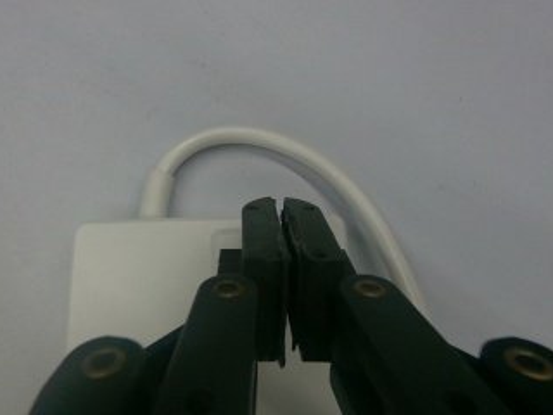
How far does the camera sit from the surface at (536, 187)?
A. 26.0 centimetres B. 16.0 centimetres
B
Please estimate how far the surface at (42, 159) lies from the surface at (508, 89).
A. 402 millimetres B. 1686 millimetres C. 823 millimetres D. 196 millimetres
D
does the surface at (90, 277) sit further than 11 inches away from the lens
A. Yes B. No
B
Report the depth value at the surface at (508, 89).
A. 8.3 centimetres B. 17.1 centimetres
B
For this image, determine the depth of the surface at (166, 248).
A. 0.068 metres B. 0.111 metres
B
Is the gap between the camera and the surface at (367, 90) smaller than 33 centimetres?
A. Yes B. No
A
